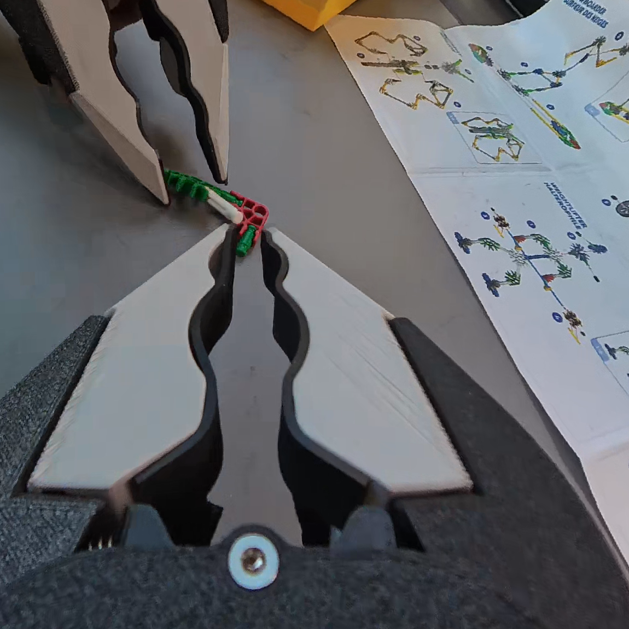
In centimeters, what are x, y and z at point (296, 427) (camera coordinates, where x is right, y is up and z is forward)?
(-0.4, -1.8, 7.5)

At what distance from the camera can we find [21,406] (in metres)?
0.070

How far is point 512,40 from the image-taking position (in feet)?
1.469

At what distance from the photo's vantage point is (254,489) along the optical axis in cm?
17.4

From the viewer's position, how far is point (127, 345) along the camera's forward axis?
85 mm

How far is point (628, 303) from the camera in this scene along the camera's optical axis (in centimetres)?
32.3

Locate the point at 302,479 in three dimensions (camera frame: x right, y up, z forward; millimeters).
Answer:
(-3, -27, 76)

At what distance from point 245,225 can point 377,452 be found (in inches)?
6.69

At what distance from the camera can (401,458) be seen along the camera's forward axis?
0.238ft

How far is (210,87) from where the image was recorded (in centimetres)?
19.5

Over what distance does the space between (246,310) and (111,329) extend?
12.0cm

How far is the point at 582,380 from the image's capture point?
0.888 ft

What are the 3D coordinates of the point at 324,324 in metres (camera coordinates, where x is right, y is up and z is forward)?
(0.001, -0.002, 0.097)

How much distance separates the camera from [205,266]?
109mm
